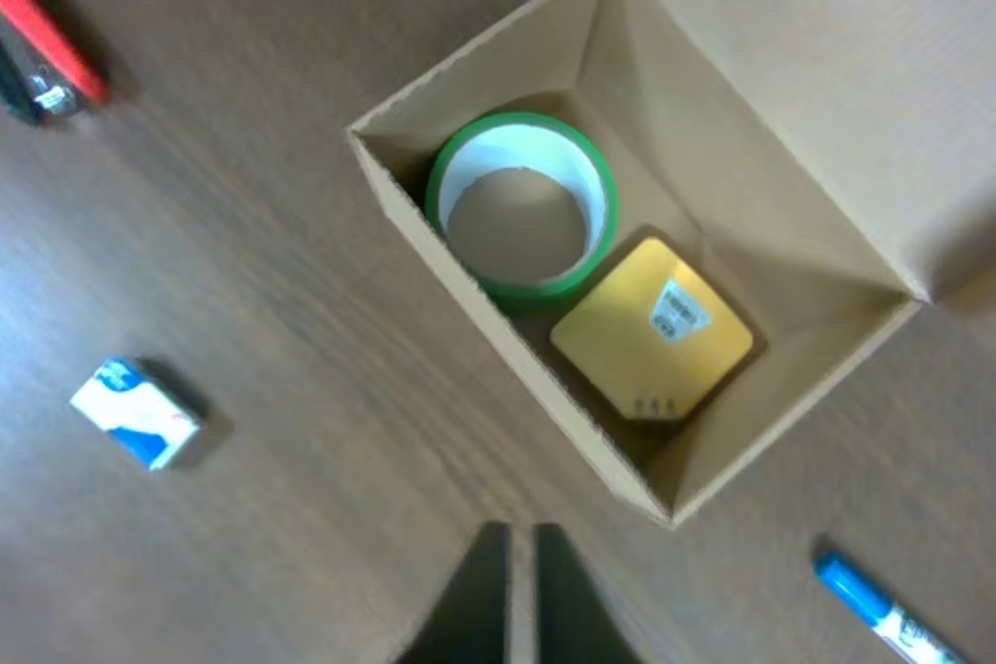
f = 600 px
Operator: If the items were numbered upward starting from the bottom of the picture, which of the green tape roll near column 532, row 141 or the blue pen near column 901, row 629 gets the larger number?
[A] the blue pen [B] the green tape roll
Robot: B
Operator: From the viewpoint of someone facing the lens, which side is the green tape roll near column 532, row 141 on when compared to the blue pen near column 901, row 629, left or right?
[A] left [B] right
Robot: B
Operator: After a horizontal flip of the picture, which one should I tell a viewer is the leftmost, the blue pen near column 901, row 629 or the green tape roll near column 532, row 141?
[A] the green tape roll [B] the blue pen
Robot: B
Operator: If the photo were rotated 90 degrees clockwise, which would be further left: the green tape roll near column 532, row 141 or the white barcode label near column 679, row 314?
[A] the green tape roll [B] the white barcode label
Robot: B
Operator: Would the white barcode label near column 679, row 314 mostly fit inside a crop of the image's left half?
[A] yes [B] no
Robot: B
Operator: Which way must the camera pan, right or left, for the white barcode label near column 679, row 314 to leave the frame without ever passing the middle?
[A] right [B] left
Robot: B
